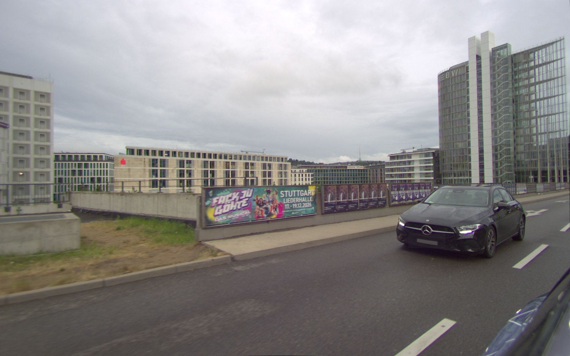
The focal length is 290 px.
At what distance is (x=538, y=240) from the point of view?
24.1 ft

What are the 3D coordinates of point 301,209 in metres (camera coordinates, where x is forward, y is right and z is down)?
(8.50, 0.59, 0.96)

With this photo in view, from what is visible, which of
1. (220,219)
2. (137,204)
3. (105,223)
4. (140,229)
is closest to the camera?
(220,219)

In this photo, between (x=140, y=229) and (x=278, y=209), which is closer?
(x=278, y=209)

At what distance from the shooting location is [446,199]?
811 cm

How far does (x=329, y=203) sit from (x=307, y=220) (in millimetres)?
1016

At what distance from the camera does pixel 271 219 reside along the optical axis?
7.82 meters

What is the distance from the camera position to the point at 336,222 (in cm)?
913

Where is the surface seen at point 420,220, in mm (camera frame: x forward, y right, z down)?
(6138, 2905, 928)

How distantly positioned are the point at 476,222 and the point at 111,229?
9.52 meters

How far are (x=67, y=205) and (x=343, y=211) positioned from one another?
14.6 metres

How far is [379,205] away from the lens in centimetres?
1121

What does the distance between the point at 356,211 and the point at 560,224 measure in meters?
6.84

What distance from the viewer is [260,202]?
7.57 meters

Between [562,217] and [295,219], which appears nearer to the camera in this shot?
[295,219]

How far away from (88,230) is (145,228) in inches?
66.6

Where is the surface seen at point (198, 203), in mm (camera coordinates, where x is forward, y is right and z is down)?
(6710, -1877, 623)

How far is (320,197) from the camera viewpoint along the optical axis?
29.9 ft

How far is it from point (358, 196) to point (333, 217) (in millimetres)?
1410

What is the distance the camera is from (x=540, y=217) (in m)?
11.7

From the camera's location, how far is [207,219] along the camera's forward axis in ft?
21.7

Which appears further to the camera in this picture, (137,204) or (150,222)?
(137,204)

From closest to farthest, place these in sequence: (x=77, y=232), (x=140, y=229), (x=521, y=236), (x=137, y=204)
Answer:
(x=521, y=236) < (x=77, y=232) < (x=140, y=229) < (x=137, y=204)
